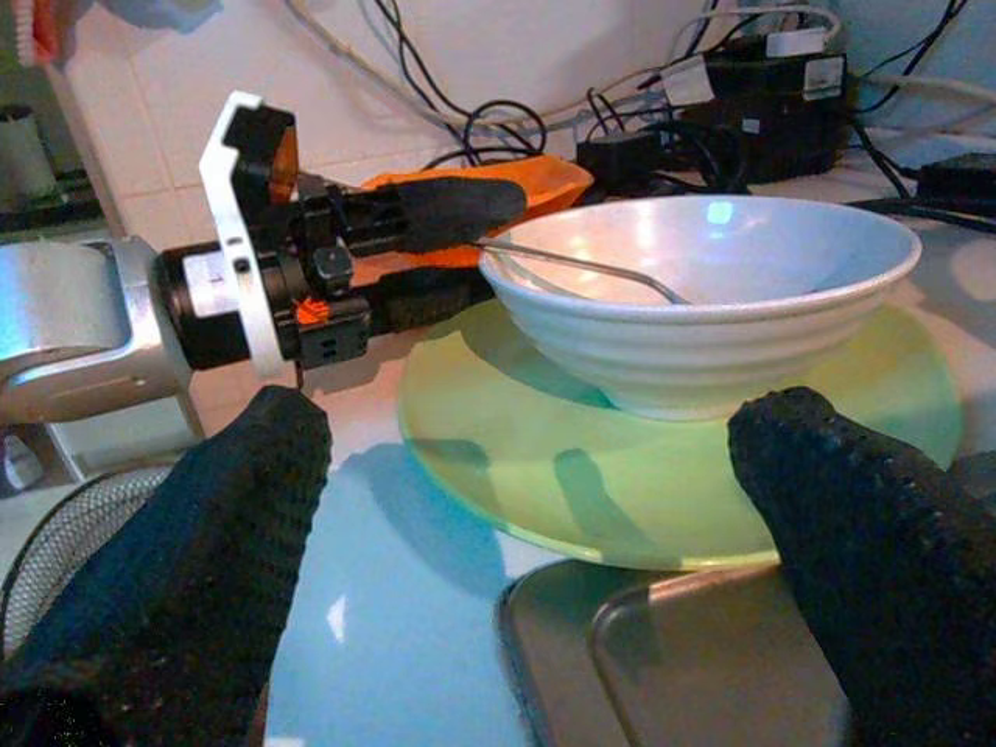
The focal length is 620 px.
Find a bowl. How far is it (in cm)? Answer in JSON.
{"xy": [783, 276], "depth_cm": 26.0}
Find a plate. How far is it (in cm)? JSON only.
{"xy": [599, 483], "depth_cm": 19.9}
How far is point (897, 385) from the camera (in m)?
0.225
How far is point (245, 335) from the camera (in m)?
0.242
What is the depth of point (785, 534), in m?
0.089
